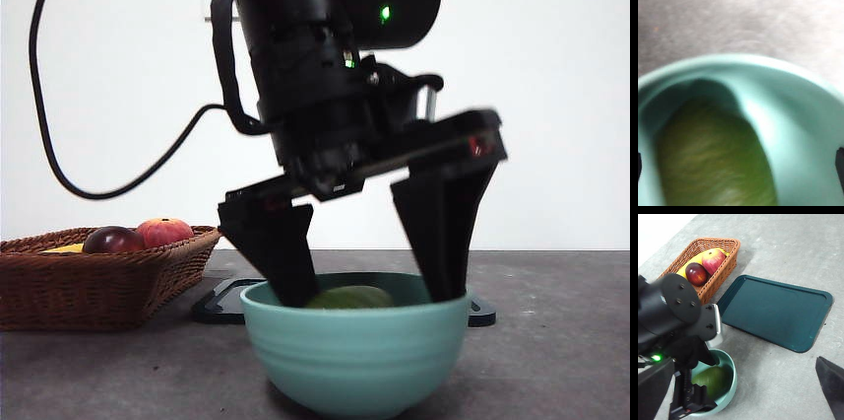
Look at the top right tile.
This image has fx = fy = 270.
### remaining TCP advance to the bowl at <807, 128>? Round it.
3 cm

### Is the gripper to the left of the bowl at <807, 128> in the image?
yes

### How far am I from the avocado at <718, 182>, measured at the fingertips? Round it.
2 cm

